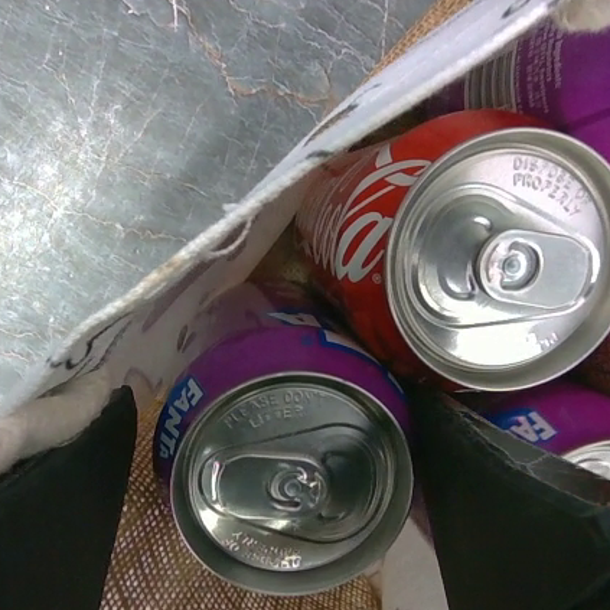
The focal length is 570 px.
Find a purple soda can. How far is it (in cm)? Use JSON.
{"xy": [283, 446], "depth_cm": 11.8}
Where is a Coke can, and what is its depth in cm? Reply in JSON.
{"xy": [469, 241], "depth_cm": 11.4}
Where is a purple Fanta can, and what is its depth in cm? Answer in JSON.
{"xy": [561, 417], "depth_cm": 13.1}
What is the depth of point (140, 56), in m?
0.20
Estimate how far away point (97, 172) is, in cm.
21.0
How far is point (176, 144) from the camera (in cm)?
21.0
